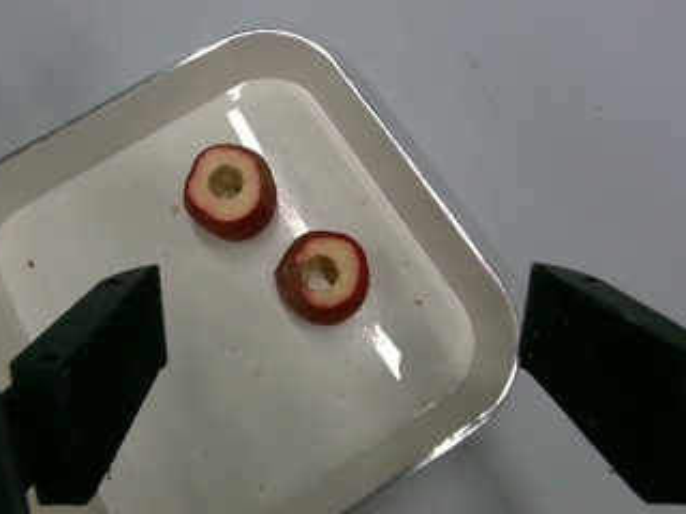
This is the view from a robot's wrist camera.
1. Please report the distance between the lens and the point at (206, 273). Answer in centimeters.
15.6
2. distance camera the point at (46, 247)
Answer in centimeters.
15.6
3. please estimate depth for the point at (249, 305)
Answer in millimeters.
154
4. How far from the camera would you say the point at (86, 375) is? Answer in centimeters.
6.4
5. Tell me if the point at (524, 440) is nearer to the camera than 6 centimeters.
no
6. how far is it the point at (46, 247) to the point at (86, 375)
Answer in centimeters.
11.6
